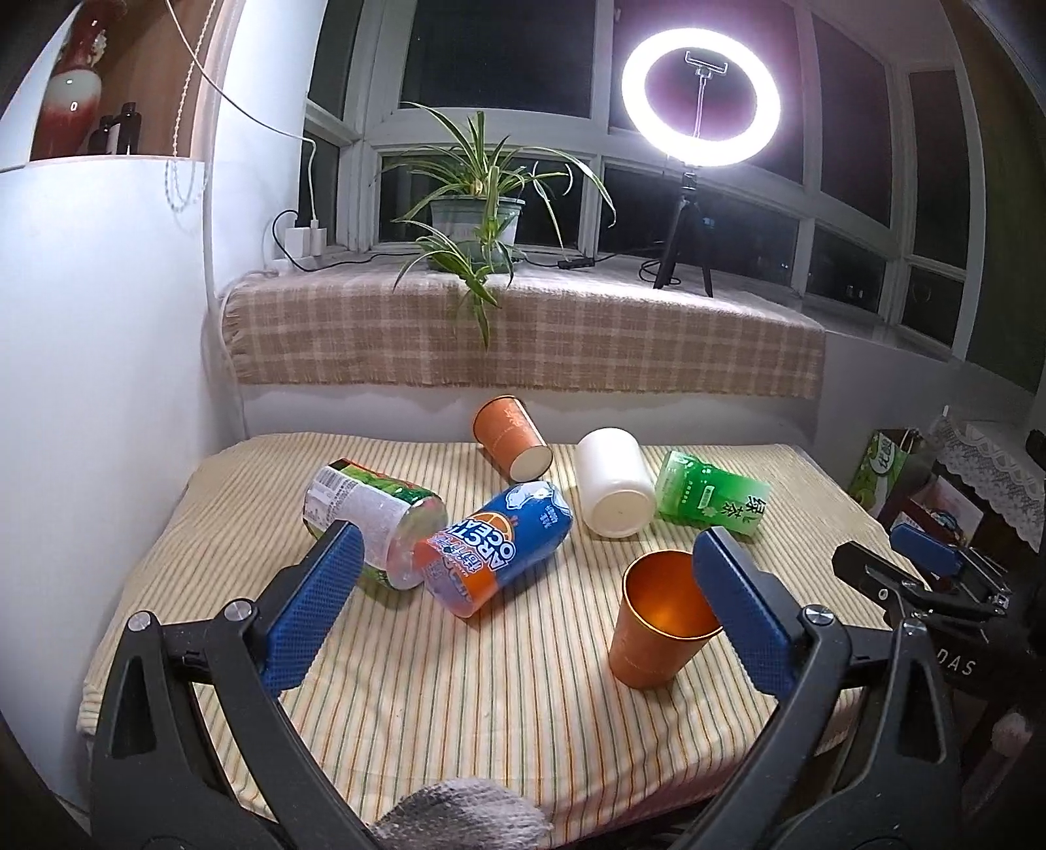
the orange paper cup located at (510, 435) vs the white cup located at (614, 491) closest ... The white cup.
est. distance the table located at (523, 720) to the orange paper cup located at (510, 435) ... 11.1 in.
the blue-orange bottle located at (497, 566) width ... 2.2 in.
the green tea bottle located at (712, 501) depth ... 14.0 in.
the table located at (523, 720) distance from viewpoint ... 7.8 in.
breadth of the white cup located at (614, 491) ... 2.7 in.
